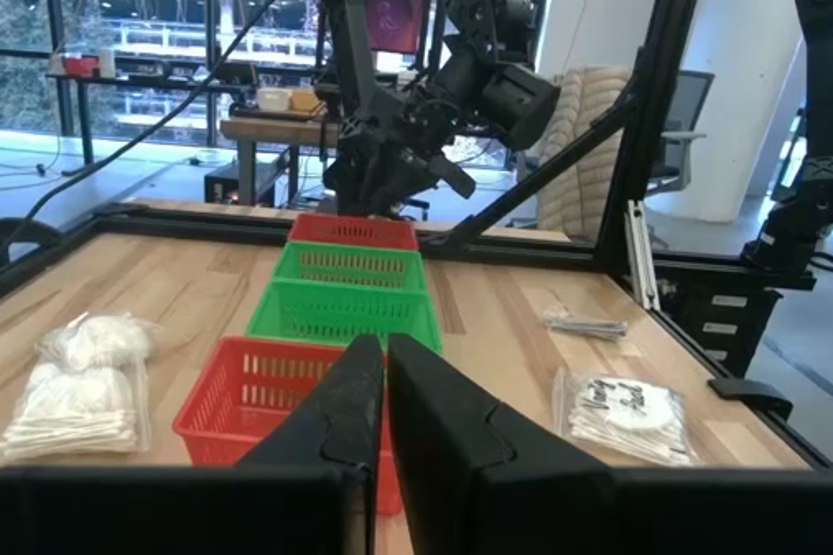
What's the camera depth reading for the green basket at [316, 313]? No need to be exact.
about 514 mm
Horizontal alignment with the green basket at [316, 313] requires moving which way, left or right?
left
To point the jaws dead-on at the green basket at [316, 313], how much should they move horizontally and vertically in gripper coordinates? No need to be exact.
35 mm to the left, then 165 mm down
